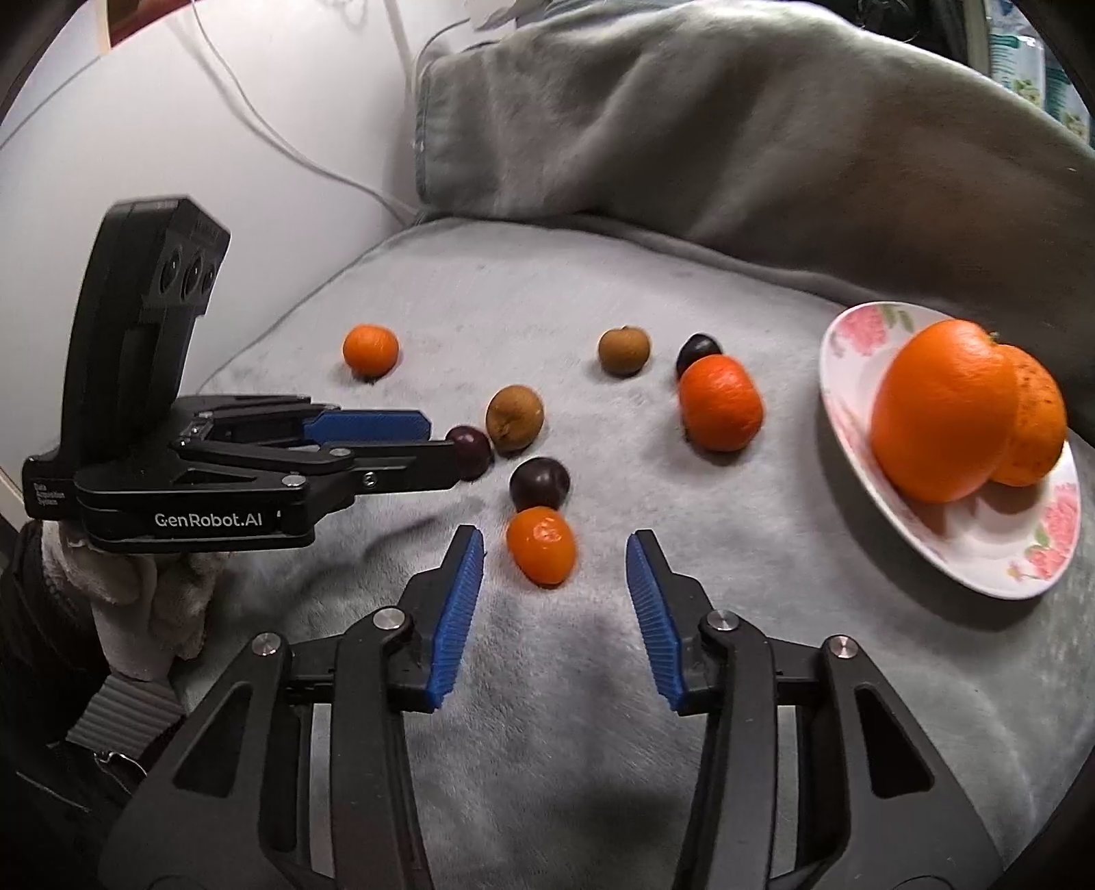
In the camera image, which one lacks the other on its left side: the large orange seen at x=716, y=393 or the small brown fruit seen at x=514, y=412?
the small brown fruit
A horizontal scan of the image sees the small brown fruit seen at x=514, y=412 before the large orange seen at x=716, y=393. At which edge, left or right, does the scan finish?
right
